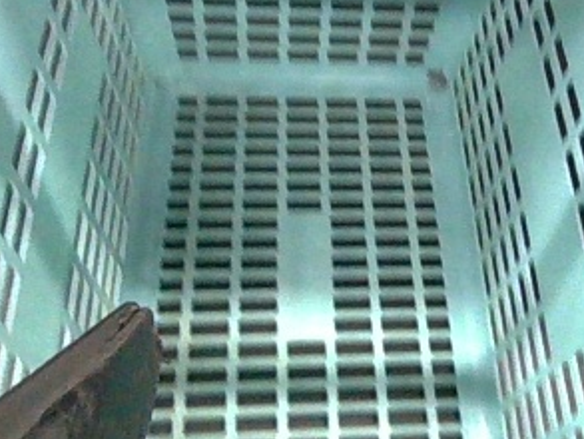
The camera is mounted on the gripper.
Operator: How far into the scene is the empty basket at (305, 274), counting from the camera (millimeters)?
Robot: around 486 mm
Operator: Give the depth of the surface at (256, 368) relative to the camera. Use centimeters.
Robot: around 45.8 cm
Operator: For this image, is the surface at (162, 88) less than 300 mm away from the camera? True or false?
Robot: false
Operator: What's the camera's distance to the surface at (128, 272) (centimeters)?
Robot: around 47.7 cm
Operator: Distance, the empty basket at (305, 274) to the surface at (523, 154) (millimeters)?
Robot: around 149 mm
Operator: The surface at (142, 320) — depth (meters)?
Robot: around 0.101 m
